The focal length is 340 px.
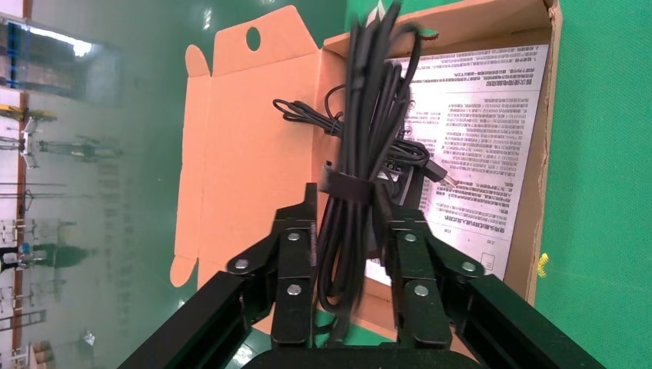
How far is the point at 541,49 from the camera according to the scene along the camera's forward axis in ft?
0.743

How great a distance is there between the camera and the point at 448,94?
0.266 metres

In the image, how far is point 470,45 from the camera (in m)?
0.255

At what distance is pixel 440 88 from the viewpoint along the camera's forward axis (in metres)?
0.270

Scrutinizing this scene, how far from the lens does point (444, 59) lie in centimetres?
26.8

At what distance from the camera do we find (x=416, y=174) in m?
0.269

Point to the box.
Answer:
[231, 154]

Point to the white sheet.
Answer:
[480,131]

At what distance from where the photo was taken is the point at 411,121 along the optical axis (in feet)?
0.932
